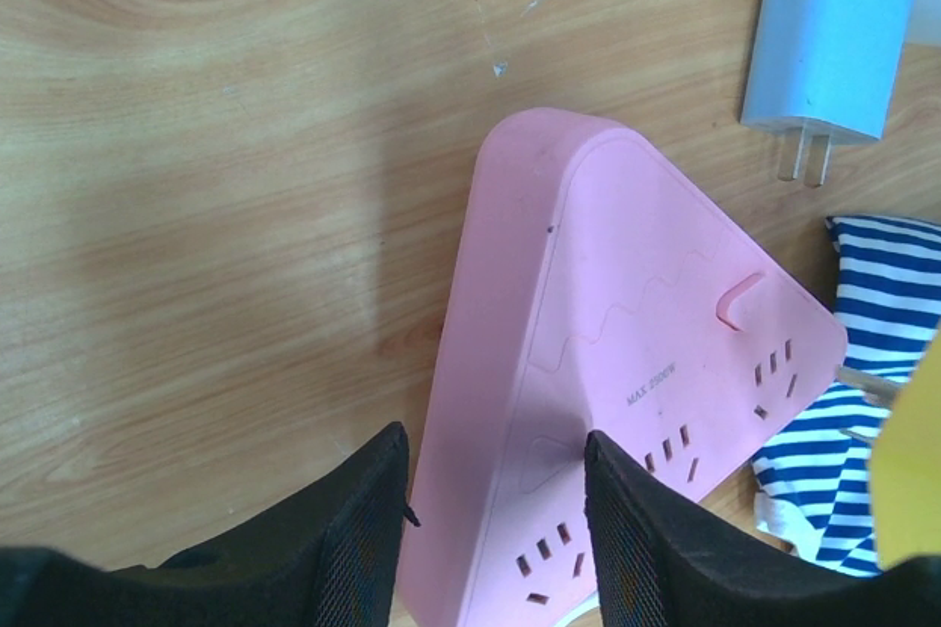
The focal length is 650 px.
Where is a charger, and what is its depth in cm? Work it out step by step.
Location: (834, 24)
Endpoints: (751, 65), (891, 91)
Apparent size = sqrt((891 - 751)^2 + (91 - 65)^2) = 142 px
Actual size: about 4.2 cm
Depth = focal length * actual size / apparent size = 650 * 4.2 / 142 = 19.2 cm
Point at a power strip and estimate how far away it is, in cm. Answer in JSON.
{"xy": [633, 330], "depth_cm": 14.6}
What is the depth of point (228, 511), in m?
0.155
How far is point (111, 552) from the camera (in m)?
0.144
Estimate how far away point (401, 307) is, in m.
0.164
